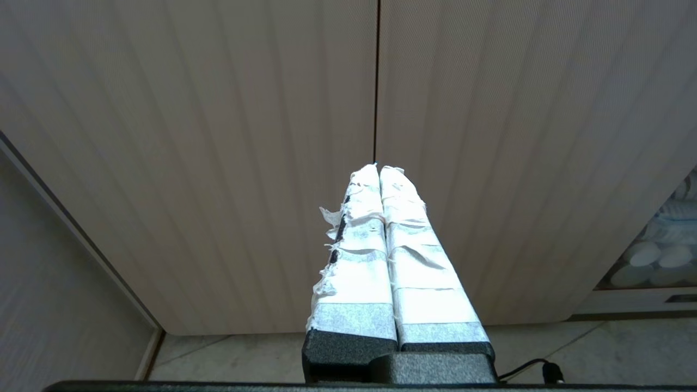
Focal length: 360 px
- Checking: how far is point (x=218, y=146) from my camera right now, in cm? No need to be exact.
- 39 cm
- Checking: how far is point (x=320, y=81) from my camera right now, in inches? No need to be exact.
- 14 in
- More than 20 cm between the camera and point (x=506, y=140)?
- yes
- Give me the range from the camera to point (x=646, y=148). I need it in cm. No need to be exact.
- 42 cm
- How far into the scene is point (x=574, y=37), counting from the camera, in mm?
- 325 mm
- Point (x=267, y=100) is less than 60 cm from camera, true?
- yes
